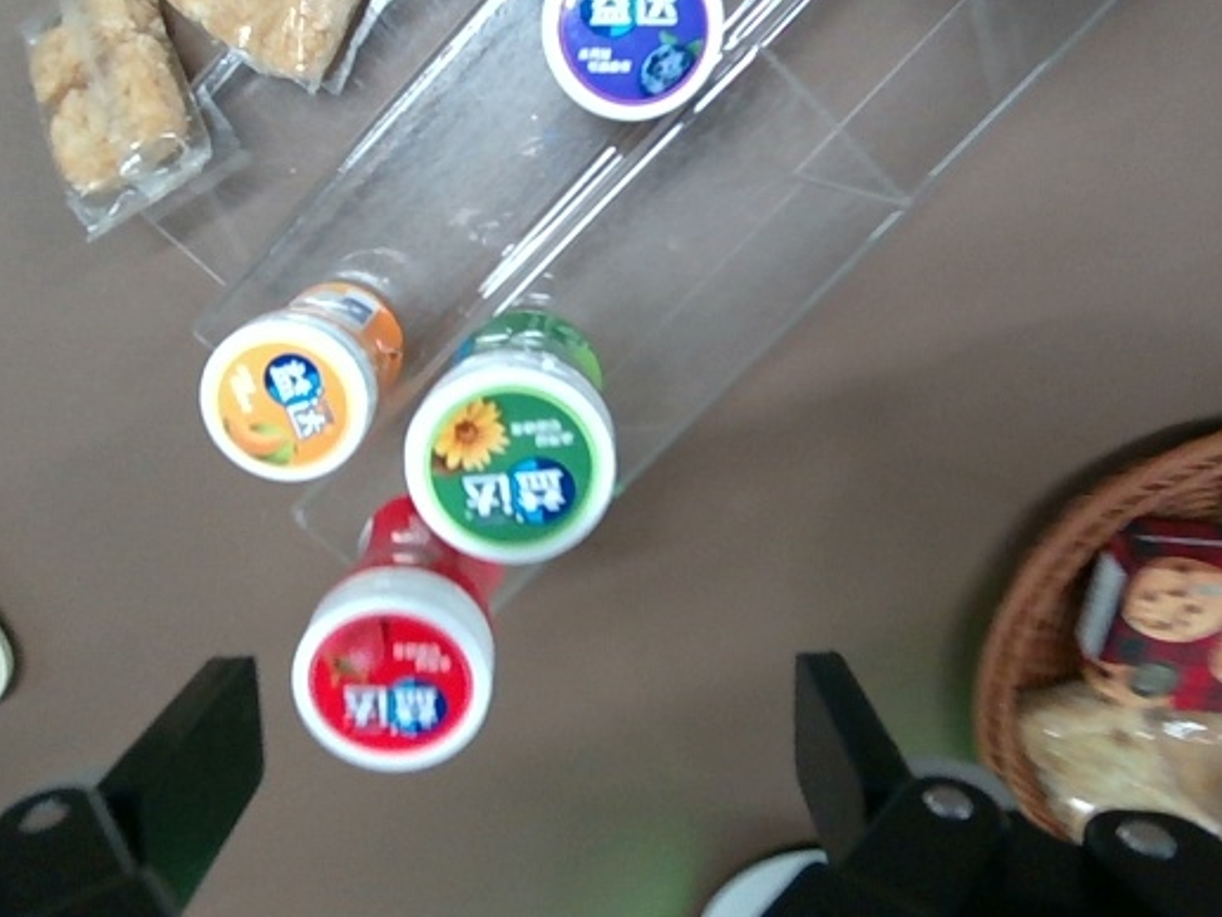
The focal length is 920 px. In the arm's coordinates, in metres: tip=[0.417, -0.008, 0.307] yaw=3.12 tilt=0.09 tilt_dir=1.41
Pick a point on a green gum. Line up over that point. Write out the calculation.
Green gum: at (510, 463)
Spot straight below the gripper: (561, 481)
Gap right in the picture ≈ -0.013 m
Gap up in the picture ≈ 0.006 m
Picture right, in the arm's axes = (cos(yaw), sin(yaw)) = (cos(3.12), sin(3.12)) = (-1.000, 0.022)
Picture up, in the arm's axes = (-sin(yaw), cos(yaw)) = (-0.022, -1.000)
Move = gap right · picture right + gap up · picture up = -0.013 · (-1.000, 0.022) + 0.006 · (-0.022, -1.000) = (0.013, -0.006) m
Target = tip + move = (0.417, -0.008) + (0.013, -0.006) = (0.430, -0.014) m
Length of the move = √(0.013² + (-0.006)²) = 0.014 m
Lined up to begin with (within 0.02 m)? 0.014 < 0.02, so yes
